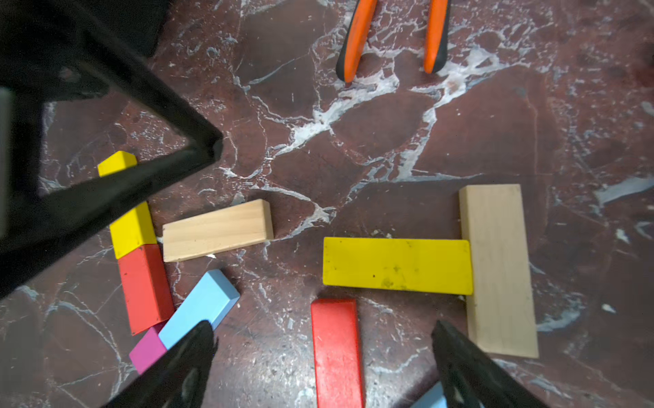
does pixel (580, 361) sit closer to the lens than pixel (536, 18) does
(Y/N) Y
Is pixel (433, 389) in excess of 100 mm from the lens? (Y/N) Y
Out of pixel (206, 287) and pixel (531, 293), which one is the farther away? Pixel (206, 287)
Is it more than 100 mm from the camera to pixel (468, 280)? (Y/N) Y
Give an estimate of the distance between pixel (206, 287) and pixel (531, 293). About 210 mm
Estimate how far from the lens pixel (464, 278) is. About 137 mm
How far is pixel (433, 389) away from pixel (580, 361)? About 83 mm
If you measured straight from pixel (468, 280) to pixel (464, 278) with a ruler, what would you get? About 3 mm
